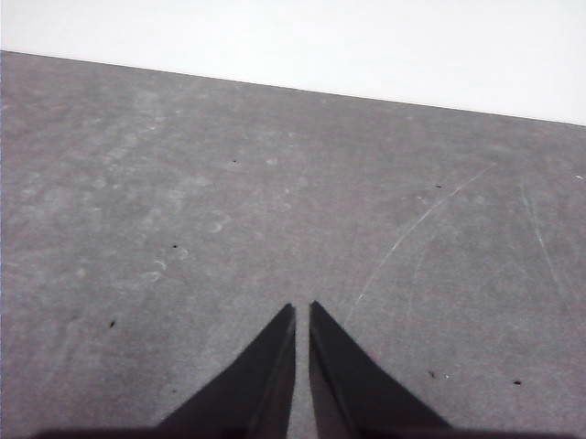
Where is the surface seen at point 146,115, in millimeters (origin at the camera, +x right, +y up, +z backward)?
(-195, 130, -525)

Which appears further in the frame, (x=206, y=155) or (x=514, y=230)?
(x=206, y=155)

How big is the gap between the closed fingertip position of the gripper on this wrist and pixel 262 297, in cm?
16.6

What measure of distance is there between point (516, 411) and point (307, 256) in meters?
0.17

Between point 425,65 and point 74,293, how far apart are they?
59.1cm

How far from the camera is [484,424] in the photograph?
22.6 cm

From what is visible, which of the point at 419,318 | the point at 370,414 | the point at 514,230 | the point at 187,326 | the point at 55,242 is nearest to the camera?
the point at 370,414

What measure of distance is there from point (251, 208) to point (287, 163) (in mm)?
103

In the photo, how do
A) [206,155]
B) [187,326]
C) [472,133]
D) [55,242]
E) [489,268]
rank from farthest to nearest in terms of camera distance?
1. [472,133]
2. [206,155]
3. [489,268]
4. [55,242]
5. [187,326]

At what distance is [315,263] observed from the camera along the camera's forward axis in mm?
322

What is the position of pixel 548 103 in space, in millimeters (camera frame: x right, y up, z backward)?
(403, 187, -675)

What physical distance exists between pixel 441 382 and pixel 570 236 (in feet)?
0.82

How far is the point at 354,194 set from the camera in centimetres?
42.1

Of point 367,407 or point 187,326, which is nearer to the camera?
point 367,407

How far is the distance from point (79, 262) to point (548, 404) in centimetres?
31.4

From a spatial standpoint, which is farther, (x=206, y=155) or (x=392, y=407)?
(x=206, y=155)

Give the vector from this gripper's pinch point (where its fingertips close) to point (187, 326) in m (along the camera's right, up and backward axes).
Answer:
(-0.071, -0.038, -0.134)

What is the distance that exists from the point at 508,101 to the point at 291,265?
549mm

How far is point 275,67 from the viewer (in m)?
0.67

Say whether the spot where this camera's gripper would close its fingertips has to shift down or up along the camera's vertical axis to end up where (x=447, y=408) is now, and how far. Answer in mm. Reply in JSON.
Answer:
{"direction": "down", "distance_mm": 77}

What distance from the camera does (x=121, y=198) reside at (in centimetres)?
36.5

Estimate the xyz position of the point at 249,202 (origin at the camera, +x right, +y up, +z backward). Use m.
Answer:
(-0.047, 0.015, -0.384)

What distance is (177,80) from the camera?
66.2 centimetres

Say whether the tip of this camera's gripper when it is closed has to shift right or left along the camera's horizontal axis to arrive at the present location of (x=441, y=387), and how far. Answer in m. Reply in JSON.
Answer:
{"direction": "right", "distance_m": 0.082}

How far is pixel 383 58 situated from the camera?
0.65m

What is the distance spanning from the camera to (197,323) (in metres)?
0.26

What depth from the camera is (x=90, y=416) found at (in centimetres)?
20.4
